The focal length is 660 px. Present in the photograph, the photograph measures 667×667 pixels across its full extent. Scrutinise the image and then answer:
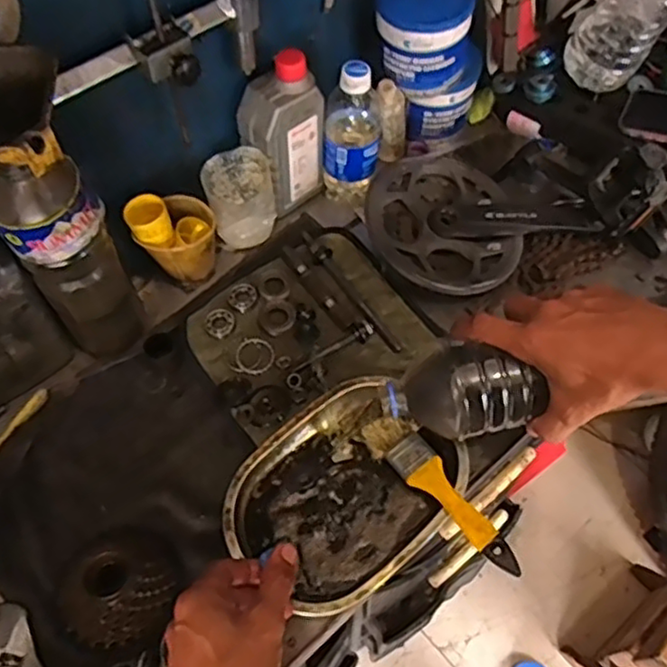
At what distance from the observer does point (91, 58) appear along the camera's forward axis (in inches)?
20.98

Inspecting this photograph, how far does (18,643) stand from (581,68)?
0.836 meters

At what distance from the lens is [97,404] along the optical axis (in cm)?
64.6

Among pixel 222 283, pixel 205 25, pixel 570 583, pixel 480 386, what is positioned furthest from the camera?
pixel 570 583

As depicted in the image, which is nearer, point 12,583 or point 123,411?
point 12,583

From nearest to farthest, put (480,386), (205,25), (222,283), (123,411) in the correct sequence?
(480,386) → (205,25) → (123,411) → (222,283)

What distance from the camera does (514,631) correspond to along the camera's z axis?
1.307 m

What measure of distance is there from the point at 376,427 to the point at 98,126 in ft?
1.211

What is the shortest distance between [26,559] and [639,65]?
837 mm

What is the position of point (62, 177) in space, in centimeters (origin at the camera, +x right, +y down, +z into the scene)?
(-20.3, -11.7, 49.7)

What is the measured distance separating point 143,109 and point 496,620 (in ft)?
3.818

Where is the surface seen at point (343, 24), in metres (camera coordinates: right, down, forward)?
(0.011, -0.328, 0.704)

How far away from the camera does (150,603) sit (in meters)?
0.540

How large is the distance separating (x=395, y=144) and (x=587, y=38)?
0.846ft

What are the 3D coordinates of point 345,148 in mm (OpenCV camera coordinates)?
(13, -203, 728)

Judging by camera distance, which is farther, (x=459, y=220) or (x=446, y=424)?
(x=459, y=220)

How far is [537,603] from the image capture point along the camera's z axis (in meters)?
1.331

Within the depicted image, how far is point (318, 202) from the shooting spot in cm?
78.9

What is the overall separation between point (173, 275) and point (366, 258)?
211 millimetres

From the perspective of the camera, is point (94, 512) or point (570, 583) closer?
point (94, 512)

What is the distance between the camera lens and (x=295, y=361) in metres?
0.671

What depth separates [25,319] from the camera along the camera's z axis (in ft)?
1.930

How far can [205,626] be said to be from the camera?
42.3cm
